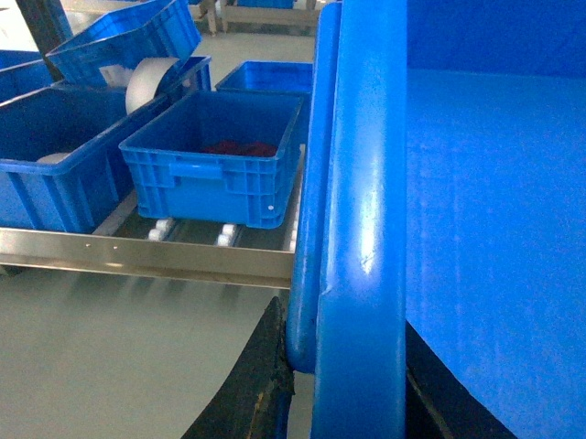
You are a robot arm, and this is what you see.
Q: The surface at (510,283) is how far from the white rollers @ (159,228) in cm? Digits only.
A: 69.5
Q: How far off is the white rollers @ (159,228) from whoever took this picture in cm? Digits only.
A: 77.6
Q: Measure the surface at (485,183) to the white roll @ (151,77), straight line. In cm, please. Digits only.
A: 101.2
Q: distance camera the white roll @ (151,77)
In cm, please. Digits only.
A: 101.5
